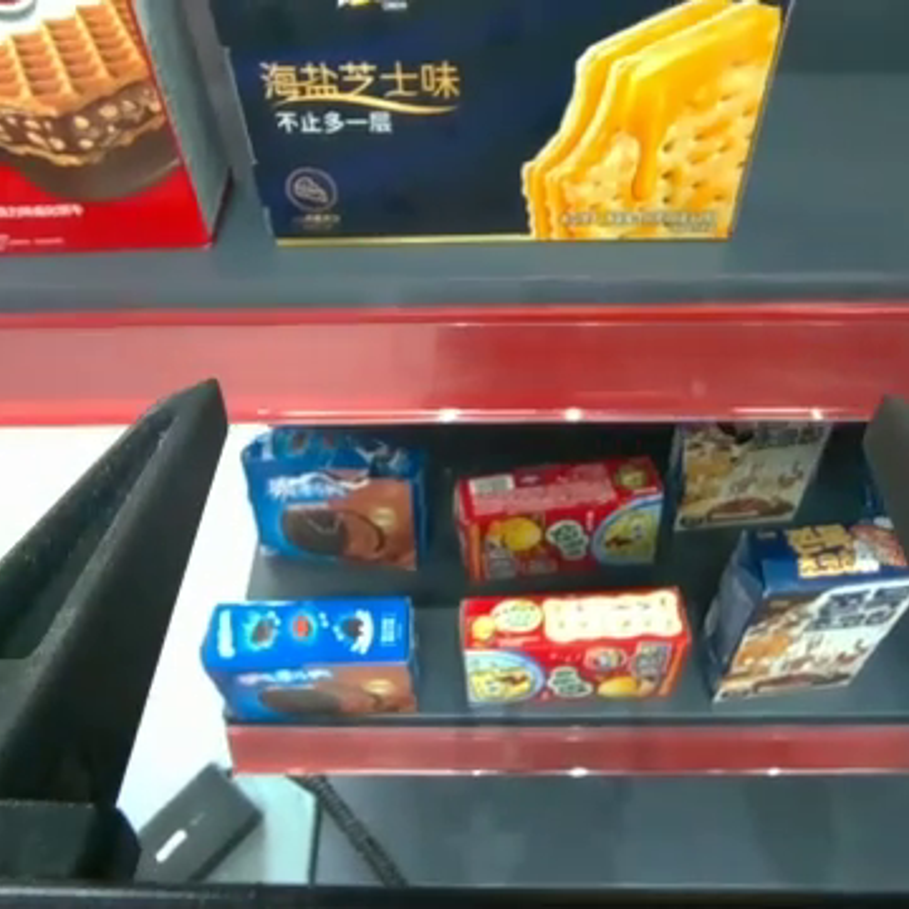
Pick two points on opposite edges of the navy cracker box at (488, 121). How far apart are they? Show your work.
Real size: about 15.3 cm
Edges: (243, 121), (756, 121)
Size in the image = 756 - 243 = 513 px
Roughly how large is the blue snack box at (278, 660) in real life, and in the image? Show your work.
Real size: about 13.2 cm
Edges: (203, 663), (410, 656)
Size in the image = sqrt((410 - 203)^2 + (663 - 656)^2) = 207 px
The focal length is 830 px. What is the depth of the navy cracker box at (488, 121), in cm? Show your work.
Distance = focal length * real size / size in the image = 830 * 15.3 / 513 = 24.8 cm
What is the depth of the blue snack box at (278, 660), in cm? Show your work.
Distance = focal length * real size / size in the image = 830 * 13.2 / 207 = 52.9 cm
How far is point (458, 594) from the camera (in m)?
0.638
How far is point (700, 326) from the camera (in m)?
0.266
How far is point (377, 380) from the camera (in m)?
0.277
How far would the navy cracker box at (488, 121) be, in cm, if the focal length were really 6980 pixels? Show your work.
Distance = focal length * real size / size in the image = 6980 * 15.3 / 513 = 208.2 cm
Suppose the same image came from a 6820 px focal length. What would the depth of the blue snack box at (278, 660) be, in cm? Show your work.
Distance = focal length * real size / size in the image = 6820 * 13.2 / 207 = 434.9 cm
